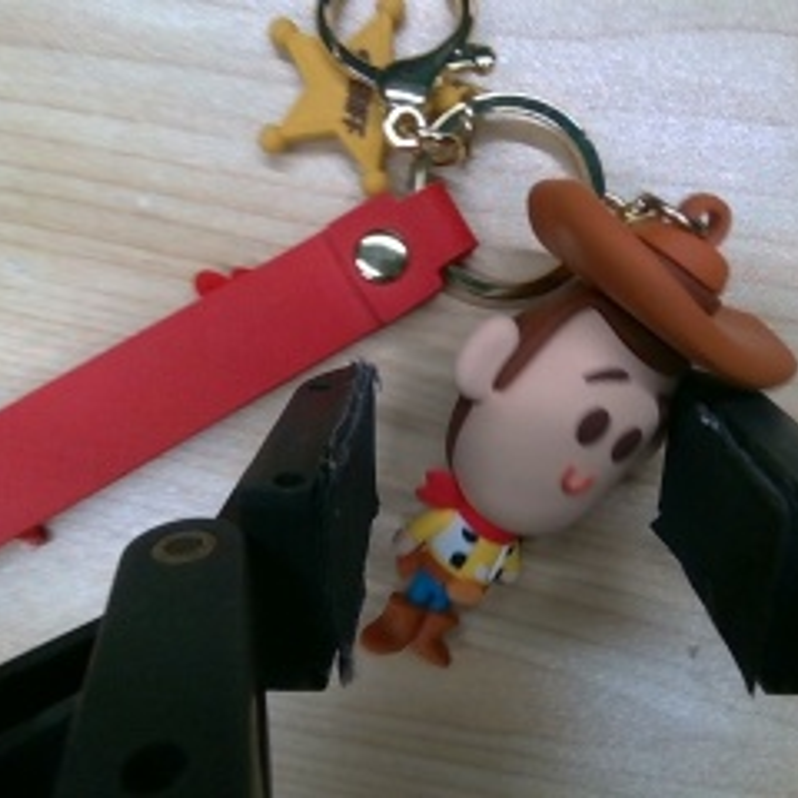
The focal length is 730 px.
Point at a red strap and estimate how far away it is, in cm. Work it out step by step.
Pixel: (121, 413)
Opposite edges: (100, 358), (155, 457)
Apparent span = sqrt((155 - 100)^2 + (457 - 358)^2) = 113 px
Real span ≈ 1.6 cm
Depth = focal length * real span / apparent span = 730 * 1.6 / 113 = 10.3 cm
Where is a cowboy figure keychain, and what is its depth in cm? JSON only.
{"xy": [556, 433], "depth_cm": 8.3}
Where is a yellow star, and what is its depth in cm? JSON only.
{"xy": [340, 108], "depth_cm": 10.7}
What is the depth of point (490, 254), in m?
0.11
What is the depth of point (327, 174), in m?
0.11
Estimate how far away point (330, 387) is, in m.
0.10
